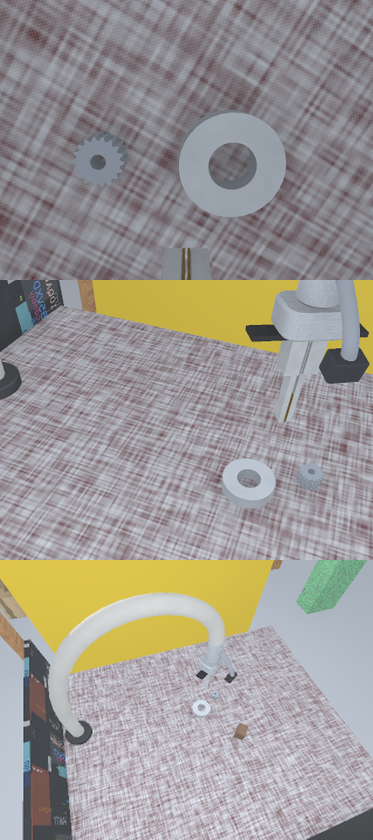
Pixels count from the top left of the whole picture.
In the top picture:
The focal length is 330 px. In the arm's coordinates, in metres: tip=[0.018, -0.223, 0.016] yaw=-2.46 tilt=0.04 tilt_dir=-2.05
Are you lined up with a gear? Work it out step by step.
Gear: pixel (96, 165)
Spot straight below the gripper: (181, 179)
Error right in the image ≈ -0.056 m
Error up in the image ≈ 0.014 m
Image right, in the arm's axes = (cos(yaw), sin(yaw)) = (cos(-2.46), sin(-2.46)) = (-0.777, -0.630)
Image up, in the arm's axes = (-sin(yaw), cos(yaw)) = (0.630, -0.777)
Move = error right × image right + error up × image up = -0.056 × (-0.777, -0.630) + 0.014 × (0.630, -0.777) = (0.052, 0.024) m
Goal = tip + move = (0.018, -0.223) + (0.052, 0.024) = (0.070, -0.199) m
Length of the move = √(0.052² + 0.024²) = 0.057 m
Lined up (within 0.02 m)? 0.057 ≥ 0.02, so no
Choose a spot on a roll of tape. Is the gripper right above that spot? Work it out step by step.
Roll of tape: pixel (241, 188)
Spot straight below the gripper: (181, 179)
Error right in the image ≈ 0.040 m
Error up in the image ≈ 0.000 m
Image right, in the arm's axes = (cos(yaw), sin(yaw)) = (cos(-2.46), sin(-2.46)) = (-0.777, -0.630)
Image up, in the arm's axes = (-sin(yaw), cos(yaw)) = (0.630, -0.777)
Move = error right × image right + error up × image up = 0.040 × (-0.777, -0.630) + 0.000 × (0.630, -0.777) = (-0.031, -0.025) m
Goal = tip + move = (0.018, -0.223) + (-0.031, -0.025) = (-0.013, -0.248) m
Length of the move = √((-0.031)² + (-0.025)²) = 0.040 m
Lined up (within 0.02 m)? 0.040 ≥ 0.02, so no
